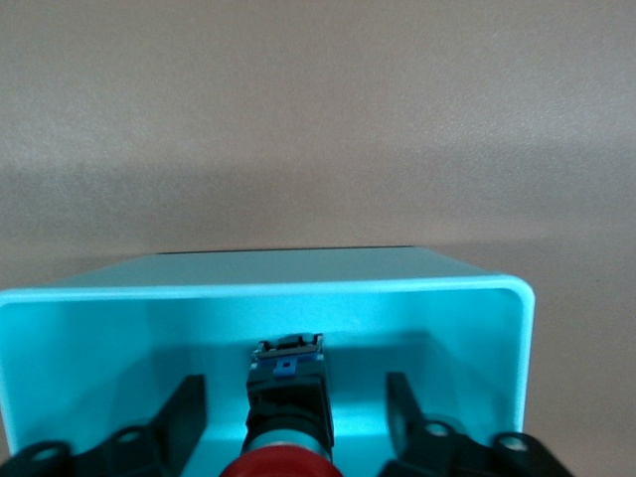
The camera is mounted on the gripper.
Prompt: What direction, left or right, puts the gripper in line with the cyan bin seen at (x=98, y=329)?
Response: left

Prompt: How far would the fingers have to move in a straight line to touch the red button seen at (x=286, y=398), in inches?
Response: 1.3

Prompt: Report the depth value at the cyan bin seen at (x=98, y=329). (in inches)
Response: 5.5

